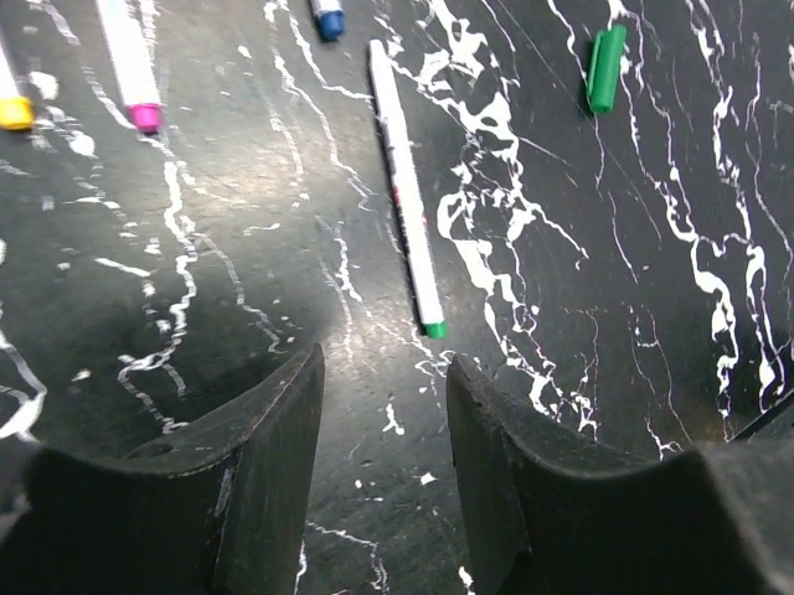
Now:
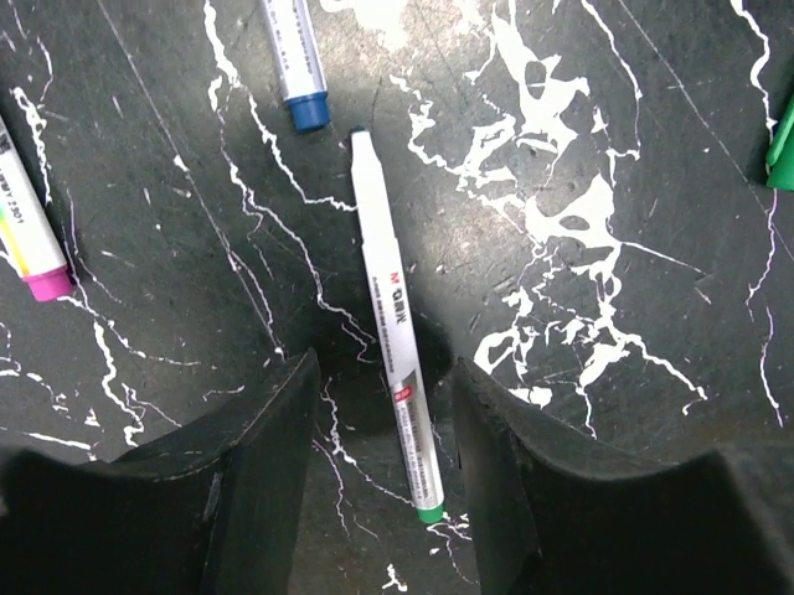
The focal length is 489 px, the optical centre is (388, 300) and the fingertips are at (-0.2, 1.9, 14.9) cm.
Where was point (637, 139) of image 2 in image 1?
[516, 74]
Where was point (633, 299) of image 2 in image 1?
[531, 178]
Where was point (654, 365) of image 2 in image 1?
[552, 228]
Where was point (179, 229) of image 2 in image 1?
[240, 97]
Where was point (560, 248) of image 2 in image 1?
[483, 137]
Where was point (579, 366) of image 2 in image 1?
[506, 225]
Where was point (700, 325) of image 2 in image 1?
[573, 201]
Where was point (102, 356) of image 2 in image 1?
[168, 190]
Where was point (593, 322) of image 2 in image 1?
[510, 192]
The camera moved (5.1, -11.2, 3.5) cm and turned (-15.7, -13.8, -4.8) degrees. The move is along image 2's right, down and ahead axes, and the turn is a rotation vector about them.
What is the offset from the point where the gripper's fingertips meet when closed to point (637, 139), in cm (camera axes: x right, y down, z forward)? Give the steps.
In image 1: (516, 74)
Lens distortion: small
Corrected for the turn = (516, 74) rotated by (15.7, 13.8, 4.8) degrees = (730, -139)
Parallax in y = -139 − 139 = -278 px
Pixels from centre = -139 − 300 = -439 px
Depth = (focal length × move down − pixels from centre × move ahead) ÷ parallax = (489 × (-11.2) − (-439) × 3.5) ÷ (-278) = (-5476.8 − (-1536.5)) ÷ (-278) = -3940.3 ÷ (-278) = 14.2 cm
Right of the camera = (x − centre x) × depth ÷ focal length = (637 − 388) × 14.2 ÷ 489 = 7.2 cm
Down from the camera = (y − centre y) × depth ÷ focal length = (139 − 300) × 14.2 ÷ 489 = -4.7 cm
Offset = (right, down, depth) − fingertips = (7.2, -4.7, 14.2) − (-0.2, 1.9, 14.9) = (7.4, -6.6, -0.7) cm
Would closing now pinch that exact spot? no
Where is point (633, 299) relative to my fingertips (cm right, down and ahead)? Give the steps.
In image 1: (531, 178)
Lens distortion: small
Corrected for the turn = (531, 178) rotated by (15.7, 13.8, 4.8) degrees = (719, 16)
Parallax in y = 16 − 299 = -283 px
Pixels from centre = 16 − 300 = -284 px
Depth = (focal length × move down − pixels from centre × move ahead) ÷ parallax = (489 × (-11.2) − (-284) × 3.5) ÷ (-283) = (-5476.8 − (-994)) ÷ (-283) = -4482.8 ÷ (-283) = 15.8 cm
Right of the camera = (x − centre x) × depth ÷ focal length = (633 − 388) × 15.8 ÷ 489 = 7.9 cm
Down from the camera = (y − centre y) × depth ÷ focal length = (299 − 300) × 15.8 ÷ 489 = 0.0 cm
Offset = (right, down, depth) − fingertips = (7.9, 0.0, 15.8) − (-0.2, 1.9, 14.9) = (8.1, -1.9, 0.9) cm
Would closing now pinch that exact spot? no
